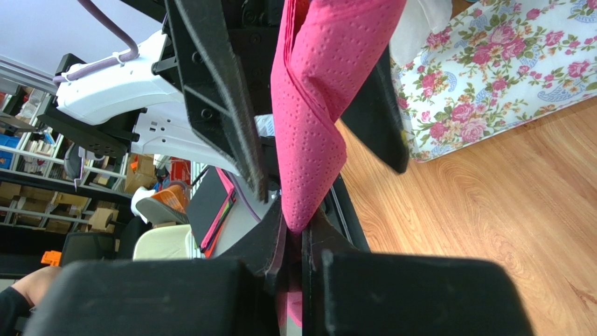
Please indicate whether the floral-print cloth @ (500, 70) is to the left or right of the robot's gripper in the image.
Right.
To open up space between the gripper and the pink napkin @ (336, 31), which way should the gripper move sideways?
Left.
Taking the pink napkin @ (336, 31) as the reference, is the floral-print cloth @ (500, 70) farther or closer from the camera's point of view?
Farther.
